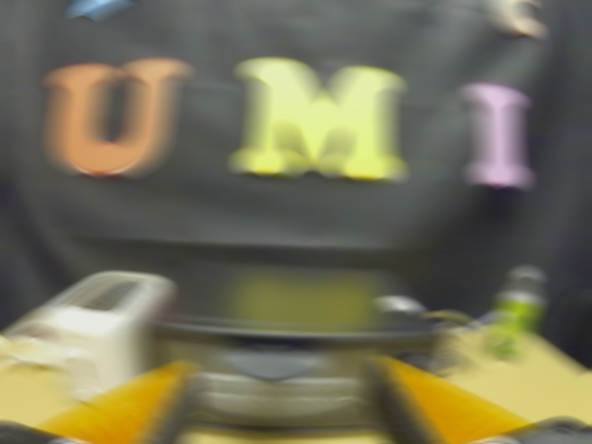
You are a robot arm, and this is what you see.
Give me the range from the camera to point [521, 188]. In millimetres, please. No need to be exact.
819 mm
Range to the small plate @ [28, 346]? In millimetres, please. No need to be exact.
458 mm
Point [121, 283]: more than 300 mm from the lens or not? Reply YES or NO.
YES
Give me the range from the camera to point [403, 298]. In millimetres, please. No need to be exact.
442 mm
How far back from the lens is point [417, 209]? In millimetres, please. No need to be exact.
782 mm
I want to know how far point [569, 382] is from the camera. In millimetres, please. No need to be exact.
448 mm
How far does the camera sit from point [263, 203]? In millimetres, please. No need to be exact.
749 mm
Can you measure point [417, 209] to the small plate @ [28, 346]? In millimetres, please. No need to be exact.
854 mm
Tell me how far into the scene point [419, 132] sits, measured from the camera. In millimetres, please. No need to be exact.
794 mm
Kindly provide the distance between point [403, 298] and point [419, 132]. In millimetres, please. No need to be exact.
526 mm
